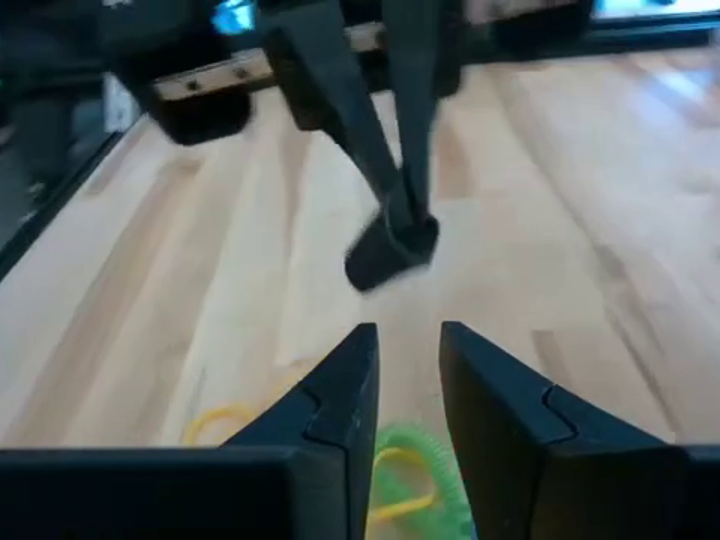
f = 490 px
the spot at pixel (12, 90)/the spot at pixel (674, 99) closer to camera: the spot at pixel (674, 99)
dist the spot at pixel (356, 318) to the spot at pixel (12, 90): 23.1 inches
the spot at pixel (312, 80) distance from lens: 6.6 inches
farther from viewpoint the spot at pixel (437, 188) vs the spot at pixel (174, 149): the spot at pixel (174, 149)
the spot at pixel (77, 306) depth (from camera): 11.8 inches
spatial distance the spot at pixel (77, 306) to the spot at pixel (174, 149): 8.3 inches
